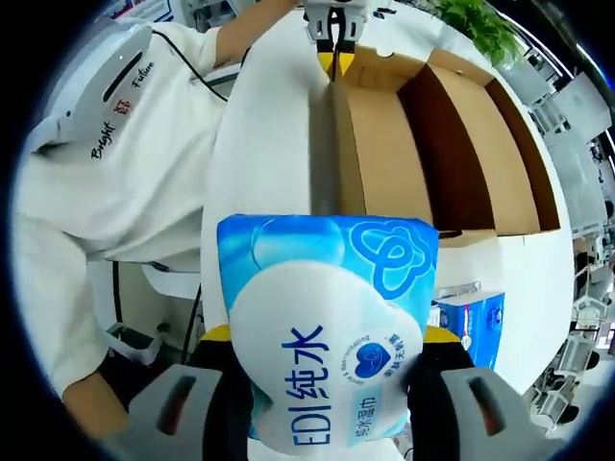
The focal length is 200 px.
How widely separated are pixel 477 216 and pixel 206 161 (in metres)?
0.358

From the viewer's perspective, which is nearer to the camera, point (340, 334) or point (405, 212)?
point (340, 334)

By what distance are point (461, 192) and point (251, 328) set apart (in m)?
0.265

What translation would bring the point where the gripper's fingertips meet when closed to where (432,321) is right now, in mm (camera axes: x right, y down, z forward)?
(92, 28, 33)

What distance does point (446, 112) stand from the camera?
209mm

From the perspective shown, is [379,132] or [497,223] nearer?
[497,223]

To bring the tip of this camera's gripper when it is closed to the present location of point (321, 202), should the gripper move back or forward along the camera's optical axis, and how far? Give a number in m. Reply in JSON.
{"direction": "forward", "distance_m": 0.112}

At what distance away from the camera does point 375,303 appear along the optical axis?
0.067 meters

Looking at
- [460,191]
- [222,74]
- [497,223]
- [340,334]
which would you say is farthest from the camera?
[222,74]

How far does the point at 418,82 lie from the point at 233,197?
34.6 centimetres

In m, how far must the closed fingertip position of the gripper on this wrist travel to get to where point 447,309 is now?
0.141

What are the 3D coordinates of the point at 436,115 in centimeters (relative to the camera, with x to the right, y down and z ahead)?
(16.7, -17.6, 23.0)

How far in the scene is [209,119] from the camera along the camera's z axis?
0.227 metres

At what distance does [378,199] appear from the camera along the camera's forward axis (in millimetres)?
245

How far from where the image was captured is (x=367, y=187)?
24.6 centimetres

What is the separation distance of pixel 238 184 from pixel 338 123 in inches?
5.97

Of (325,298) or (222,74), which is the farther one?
(222,74)

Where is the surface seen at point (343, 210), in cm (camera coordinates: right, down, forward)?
(2.2, -2.7, 23.1)

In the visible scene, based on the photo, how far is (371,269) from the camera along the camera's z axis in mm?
71

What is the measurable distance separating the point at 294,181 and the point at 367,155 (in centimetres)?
10.5

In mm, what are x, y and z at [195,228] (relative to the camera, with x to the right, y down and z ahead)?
(-189, -9, 254)

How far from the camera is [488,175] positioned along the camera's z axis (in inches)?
6.76

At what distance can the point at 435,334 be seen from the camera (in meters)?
0.080

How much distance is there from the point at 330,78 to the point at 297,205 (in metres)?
0.205

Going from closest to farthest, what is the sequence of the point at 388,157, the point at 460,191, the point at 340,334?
the point at 340,334 → the point at 460,191 → the point at 388,157

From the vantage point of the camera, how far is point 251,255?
0.071 meters

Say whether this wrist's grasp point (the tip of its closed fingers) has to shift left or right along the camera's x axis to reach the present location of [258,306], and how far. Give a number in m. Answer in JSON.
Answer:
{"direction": "left", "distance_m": 0.033}
